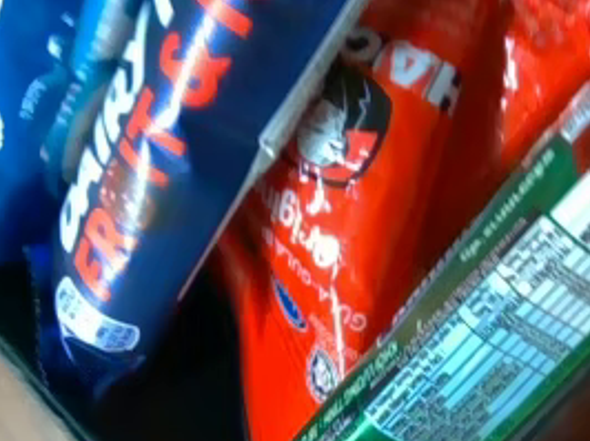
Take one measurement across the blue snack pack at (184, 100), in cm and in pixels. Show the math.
Actual span ~ 2.3 cm
Edges: (122, 63), (274, 153)
Apparent span = sqrt((274 - 122)**2 + (153 - 63)**2) = 177 px
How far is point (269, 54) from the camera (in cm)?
8.3
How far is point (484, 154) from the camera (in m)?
0.09
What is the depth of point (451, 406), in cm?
8.4
